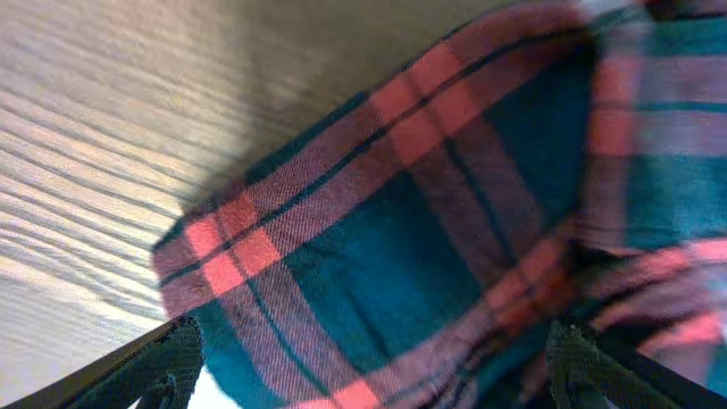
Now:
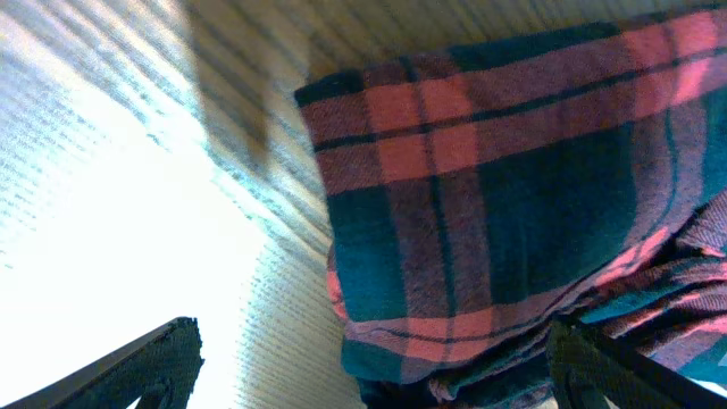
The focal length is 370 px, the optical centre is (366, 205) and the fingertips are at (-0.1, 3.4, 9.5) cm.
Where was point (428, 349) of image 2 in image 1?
out of view
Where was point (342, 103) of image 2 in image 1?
[172, 246]
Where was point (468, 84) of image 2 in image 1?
[251, 197]
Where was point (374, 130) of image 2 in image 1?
[197, 258]
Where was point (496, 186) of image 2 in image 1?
[306, 271]
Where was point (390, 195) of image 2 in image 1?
[223, 305]
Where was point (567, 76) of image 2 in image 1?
[324, 159]
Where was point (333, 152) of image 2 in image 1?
[169, 287]
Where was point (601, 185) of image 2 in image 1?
[408, 234]
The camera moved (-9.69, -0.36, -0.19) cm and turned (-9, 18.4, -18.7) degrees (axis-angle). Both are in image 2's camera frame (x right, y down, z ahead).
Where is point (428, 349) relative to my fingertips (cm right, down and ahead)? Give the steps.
Same point in image 1: out of view, so can't triangulate
Estimated depth ≈ 13.3 cm
Right of the camera = (x - centre x) · depth / focal length = (428 - 366) · 13.3 / 370 = 2.2 cm
Down from the camera = (y - centre y) · depth / focal length = (349 - 205) · 13.3 / 370 = 5.2 cm
Offset = (right, down, depth) - fingertips = (2.2, 5.2, 13.3) - (-0.1, 3.4, 9.5) = (2.3, 1.8, 3.8) cm
Between the fingers? no
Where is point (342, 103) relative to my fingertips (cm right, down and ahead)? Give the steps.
Same point in image 1: (172, 246)
Lens distortion: small
Corrected for the turn = (172, 246) rotated by (9, -18.4, 18.7) degrees = (-13, 85)
Parallax in x = -13 - 342 = -355 px
Pixels from centre = -13 - 366 = -379 px
Depth = (focal length · move right - pixels from centre · move ahead) / parallax = (370 · (-9.69) - (-379) · (-0.19)) / (-355) = (-3585.3 - 72.01) / (-355) = -3657.31 / (-355) = 10.3 cm
Right of the camera = (x - centre x) · depth / focal length = (342 - 366) · 10.3 / 370 = -0.7 cm
Down from the camera = (y - centre y) · depth / focal length = (103 - 205) · 10.3 / 370 = -2.8 cm
Offset = (right, down, depth) - fingertips = (-0.7, -2.8, 10.3) - (-0.1, 3.4, 9.5) = (-0.6, -6.2, 0.8) cm
Between the fingers? no
